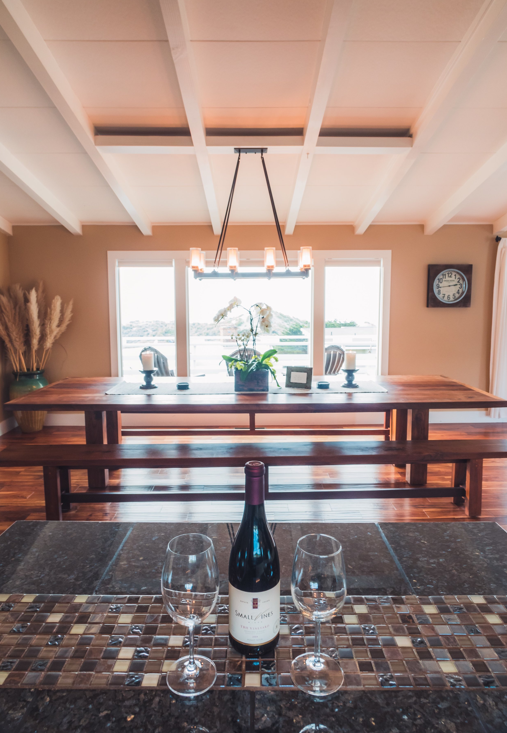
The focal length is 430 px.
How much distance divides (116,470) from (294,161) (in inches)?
121

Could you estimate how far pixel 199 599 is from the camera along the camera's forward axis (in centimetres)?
61

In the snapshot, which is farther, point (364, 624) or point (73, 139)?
point (73, 139)

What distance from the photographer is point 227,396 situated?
308cm

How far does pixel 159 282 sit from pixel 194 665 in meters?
4.97

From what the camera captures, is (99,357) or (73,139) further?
(99,357)

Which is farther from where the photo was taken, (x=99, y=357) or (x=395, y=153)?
(x=99, y=357)

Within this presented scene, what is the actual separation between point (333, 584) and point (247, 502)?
18 cm

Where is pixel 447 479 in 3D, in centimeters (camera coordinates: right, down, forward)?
(155, 90, 346)

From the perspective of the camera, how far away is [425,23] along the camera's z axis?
245 cm

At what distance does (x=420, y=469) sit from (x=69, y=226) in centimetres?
431

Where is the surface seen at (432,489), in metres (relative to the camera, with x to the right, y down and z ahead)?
(1.08, 0.74, 2.62)

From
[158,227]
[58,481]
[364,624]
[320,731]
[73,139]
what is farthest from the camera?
[158,227]

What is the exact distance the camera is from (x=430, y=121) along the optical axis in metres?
3.10

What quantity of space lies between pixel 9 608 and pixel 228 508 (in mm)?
2335

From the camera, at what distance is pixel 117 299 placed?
5.16 meters

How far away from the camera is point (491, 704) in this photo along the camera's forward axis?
0.54 m

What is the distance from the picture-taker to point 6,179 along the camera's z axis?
4.01 m

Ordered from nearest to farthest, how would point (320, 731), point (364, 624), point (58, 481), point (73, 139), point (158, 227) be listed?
point (320, 731)
point (364, 624)
point (58, 481)
point (73, 139)
point (158, 227)

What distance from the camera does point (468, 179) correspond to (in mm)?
4119

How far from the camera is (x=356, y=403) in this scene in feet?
9.27

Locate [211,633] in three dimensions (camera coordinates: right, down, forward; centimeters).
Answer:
(-6, 41, 66)

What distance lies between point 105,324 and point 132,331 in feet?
1.06
